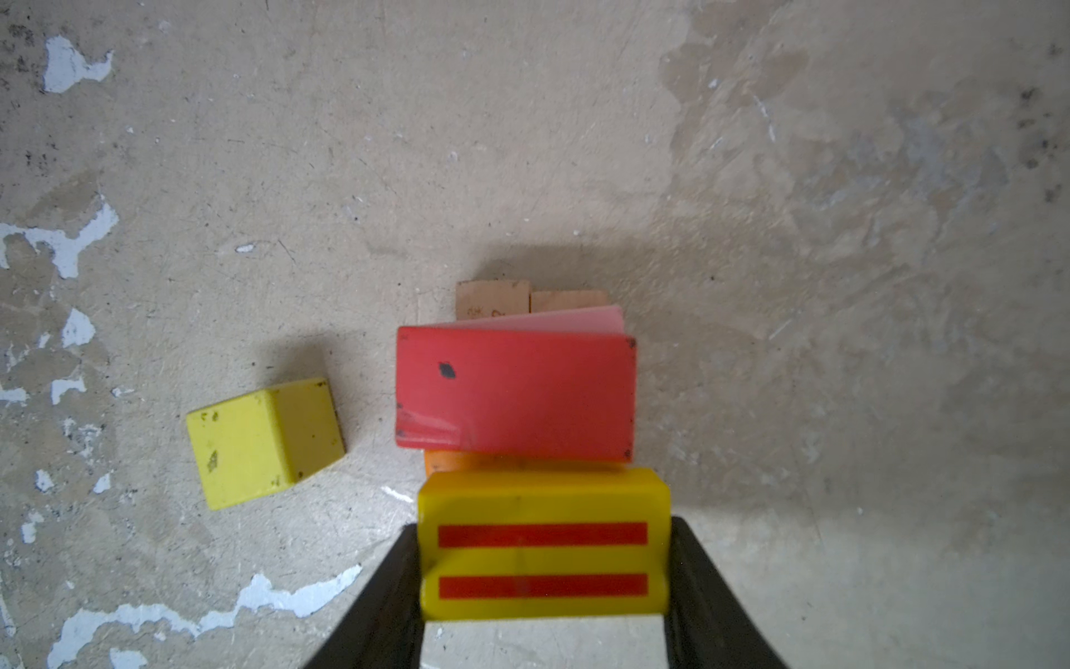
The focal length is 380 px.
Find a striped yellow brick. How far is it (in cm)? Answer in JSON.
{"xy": [543, 544], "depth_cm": 8.5}
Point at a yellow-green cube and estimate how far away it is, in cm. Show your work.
Location: (263, 444)
Endpoints: (252, 392), (282, 491)
Size in the image = √((282 − 252)² + (491 − 392)²) = 103 px
Real size ≈ 2.9 cm
Distance = focal length × real size ÷ size in the image = 380 × 2.9 ÷ 103 = 10.7 cm
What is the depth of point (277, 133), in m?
0.143
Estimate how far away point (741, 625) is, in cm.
6.2
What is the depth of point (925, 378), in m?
0.127
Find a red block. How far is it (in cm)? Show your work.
Location: (515, 393)
Endpoints: (396, 390), (634, 398)
Size in the image = √((634 − 396)² + (398 − 390)²) = 238 px
Real size ≈ 6.0 cm
Distance = focal length × real size ÷ size in the image = 380 × 6.0 ÷ 238 = 9.6 cm
